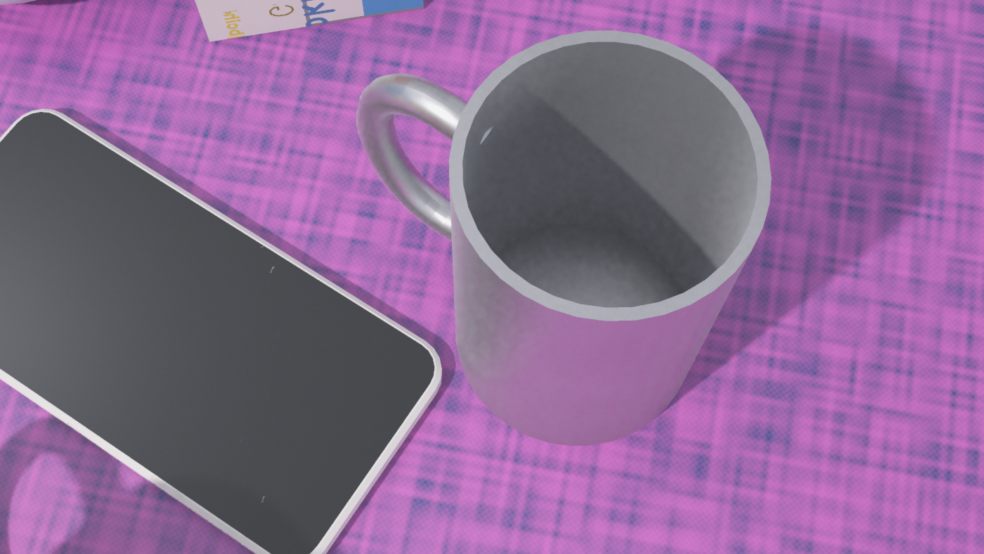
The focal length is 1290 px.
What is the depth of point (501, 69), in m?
0.293
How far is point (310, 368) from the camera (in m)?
0.370
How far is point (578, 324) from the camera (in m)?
0.276
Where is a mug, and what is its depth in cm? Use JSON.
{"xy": [583, 220], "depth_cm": 39.0}
